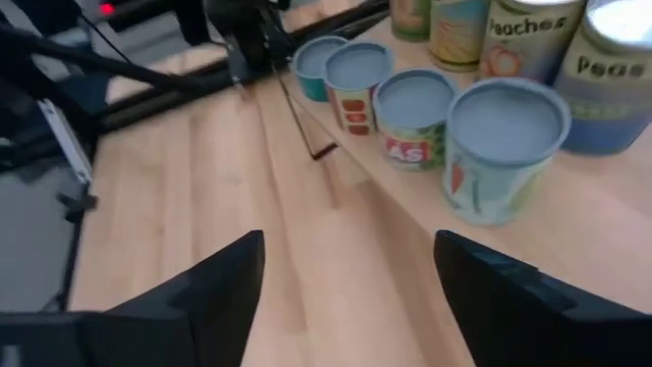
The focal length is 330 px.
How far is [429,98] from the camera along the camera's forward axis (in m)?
0.254

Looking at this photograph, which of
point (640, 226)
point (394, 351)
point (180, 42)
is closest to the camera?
point (640, 226)

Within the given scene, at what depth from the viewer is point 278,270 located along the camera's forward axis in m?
0.422

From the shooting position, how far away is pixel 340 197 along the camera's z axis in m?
0.458

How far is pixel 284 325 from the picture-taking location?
38.4 cm

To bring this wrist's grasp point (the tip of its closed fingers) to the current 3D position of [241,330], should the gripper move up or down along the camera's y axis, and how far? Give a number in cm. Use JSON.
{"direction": "down", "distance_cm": 1.8}

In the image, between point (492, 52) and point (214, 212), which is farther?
point (214, 212)

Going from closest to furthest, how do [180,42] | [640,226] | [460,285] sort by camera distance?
1. [460,285]
2. [640,226]
3. [180,42]

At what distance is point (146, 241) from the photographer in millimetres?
494

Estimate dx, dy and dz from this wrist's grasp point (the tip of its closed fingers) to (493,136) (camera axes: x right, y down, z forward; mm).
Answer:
(88, -47, 82)

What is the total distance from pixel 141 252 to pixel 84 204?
171 mm

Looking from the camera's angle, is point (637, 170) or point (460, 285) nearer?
point (460, 285)

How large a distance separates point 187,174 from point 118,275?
180 mm

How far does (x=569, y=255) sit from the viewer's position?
22.2 cm

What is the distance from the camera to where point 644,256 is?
213 mm

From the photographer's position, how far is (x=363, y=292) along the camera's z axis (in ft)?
1.259

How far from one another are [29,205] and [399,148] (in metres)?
0.706

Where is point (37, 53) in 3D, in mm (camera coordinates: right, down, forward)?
(-455, -210, 520)

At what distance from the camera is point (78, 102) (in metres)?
0.621

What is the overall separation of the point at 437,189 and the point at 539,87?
10.3 centimetres

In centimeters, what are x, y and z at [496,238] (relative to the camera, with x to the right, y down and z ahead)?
(12.6, 3.8, 23.9)

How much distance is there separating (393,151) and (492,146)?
93 millimetres

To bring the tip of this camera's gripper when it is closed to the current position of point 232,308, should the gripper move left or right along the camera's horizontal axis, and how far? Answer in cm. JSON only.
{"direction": "left", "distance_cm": 3.1}

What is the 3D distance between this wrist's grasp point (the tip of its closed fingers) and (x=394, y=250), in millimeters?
308

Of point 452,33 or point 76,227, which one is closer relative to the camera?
point 452,33

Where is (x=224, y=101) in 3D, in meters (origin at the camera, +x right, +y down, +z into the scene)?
(-0.187, -0.160, 0.625)

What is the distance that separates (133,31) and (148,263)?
2.269 feet
